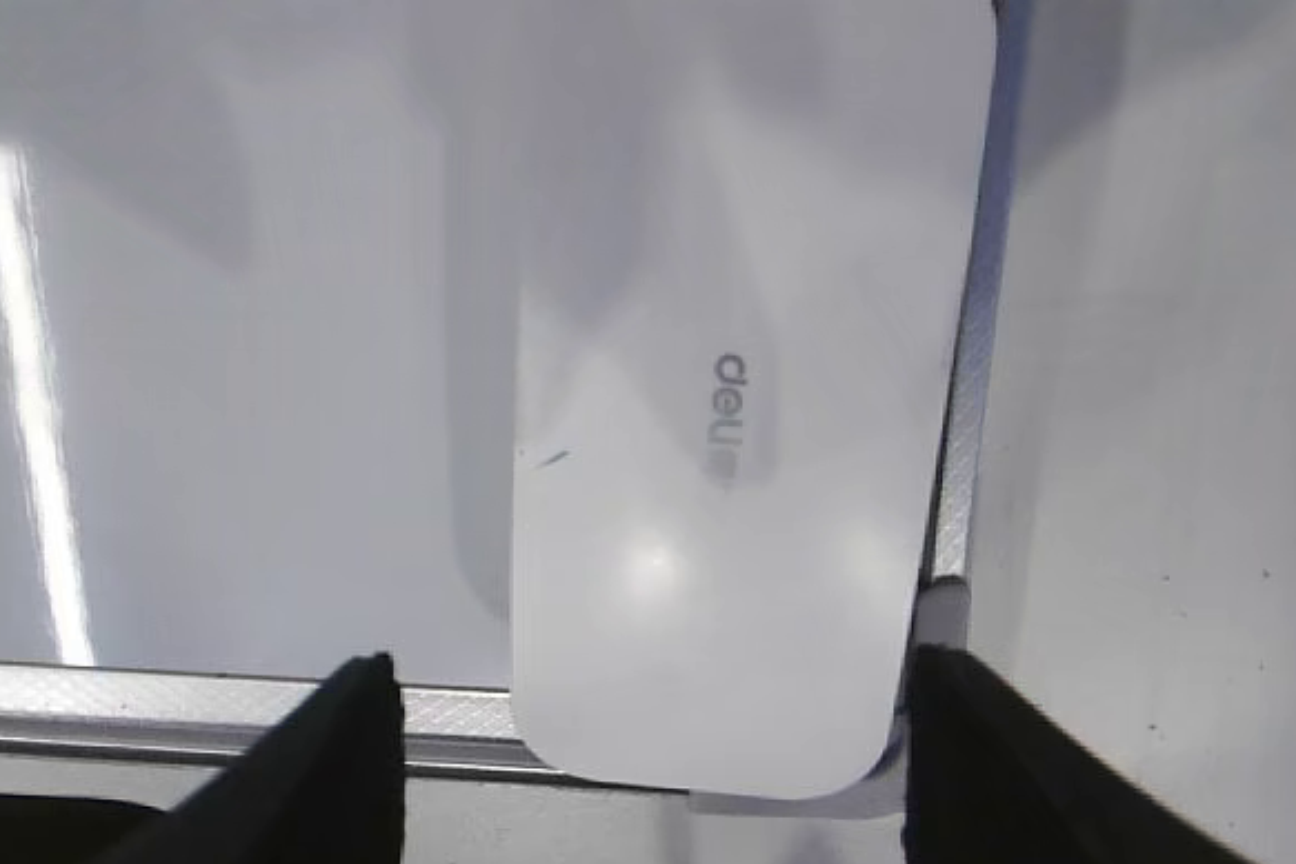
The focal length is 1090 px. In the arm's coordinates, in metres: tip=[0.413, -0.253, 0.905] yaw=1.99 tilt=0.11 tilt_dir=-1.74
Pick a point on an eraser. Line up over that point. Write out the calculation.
Eraser: at (743, 425)
Going straight down, the gripper lands at: (668, 555)
Offset right in the image ≈ 0.011 m
Offset up in the image ≈ 0.022 m
Image right, in the arm's axes = (cos(yaw), sin(yaw)) = (cos(1.99), sin(1.99)) = (-0.407, 0.913)
Image up, in the arm's axes = (-sin(yaw), cos(yaw)) = (-0.913, -0.407)
Move = offset right * image right + offset up * image up = 0.011 * (-0.407, 0.913) + 0.022 * (-0.913, -0.407) = (-0.025, 0.001) m
Goal = tip + move = (0.413, -0.253) + (-0.025, 0.001) = (0.388, -0.252) m
Length of the move = sqrt((-0.025)^2 + 0.001^2) = 0.025 m
Lined up before moving (within 0.02 m)? 0.025 >= 0.02, so no
